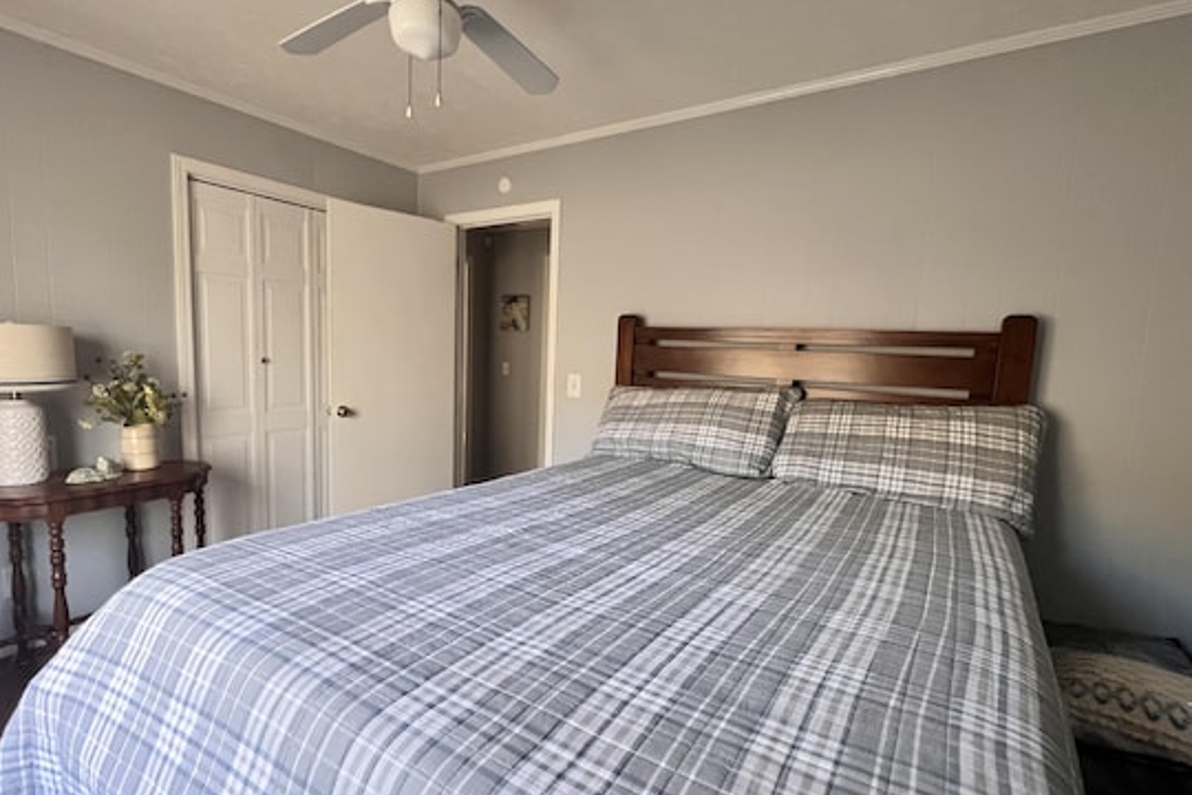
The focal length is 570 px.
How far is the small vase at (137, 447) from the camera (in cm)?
227.0
